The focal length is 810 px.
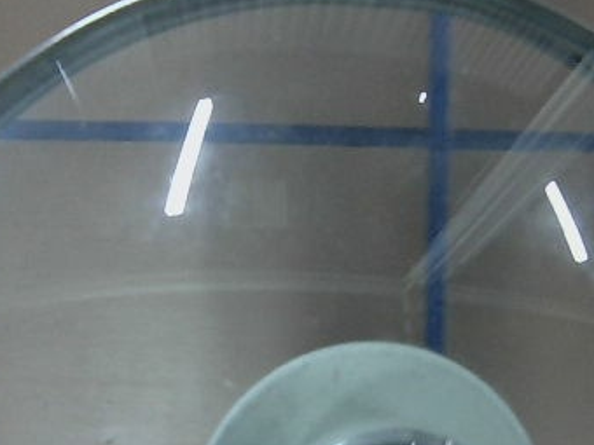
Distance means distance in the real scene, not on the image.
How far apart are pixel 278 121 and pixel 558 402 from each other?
0.676 ft

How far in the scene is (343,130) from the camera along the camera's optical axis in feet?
1.292

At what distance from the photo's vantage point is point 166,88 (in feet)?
1.222

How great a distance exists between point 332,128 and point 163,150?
81 millimetres

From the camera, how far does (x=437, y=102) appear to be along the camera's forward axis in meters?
0.377

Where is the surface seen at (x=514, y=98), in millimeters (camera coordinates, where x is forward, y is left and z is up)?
(356, -95, 54)

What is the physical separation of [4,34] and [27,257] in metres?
0.116

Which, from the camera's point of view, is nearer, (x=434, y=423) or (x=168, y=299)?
(x=434, y=423)

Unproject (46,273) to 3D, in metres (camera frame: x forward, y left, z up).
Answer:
(0.388, 0.119, -0.024)

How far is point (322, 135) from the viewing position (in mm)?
395

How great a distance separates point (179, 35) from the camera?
0.657 feet

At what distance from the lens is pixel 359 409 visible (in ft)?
0.507

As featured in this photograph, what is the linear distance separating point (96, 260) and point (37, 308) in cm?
3.7

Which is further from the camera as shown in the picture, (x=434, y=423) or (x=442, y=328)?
(x=442, y=328)

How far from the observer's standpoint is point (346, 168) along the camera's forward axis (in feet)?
1.309

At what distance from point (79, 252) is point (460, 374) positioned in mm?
267

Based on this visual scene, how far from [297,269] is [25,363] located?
142mm

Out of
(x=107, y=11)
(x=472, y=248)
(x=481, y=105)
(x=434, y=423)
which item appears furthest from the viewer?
(x=472, y=248)

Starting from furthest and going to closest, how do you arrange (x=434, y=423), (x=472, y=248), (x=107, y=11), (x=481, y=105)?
(x=472, y=248) → (x=481, y=105) → (x=107, y=11) → (x=434, y=423)

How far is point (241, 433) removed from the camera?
0.157 m

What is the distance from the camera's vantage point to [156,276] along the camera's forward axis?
400mm

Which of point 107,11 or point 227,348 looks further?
point 227,348

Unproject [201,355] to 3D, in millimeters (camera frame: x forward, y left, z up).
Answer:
(413, 49, -68)
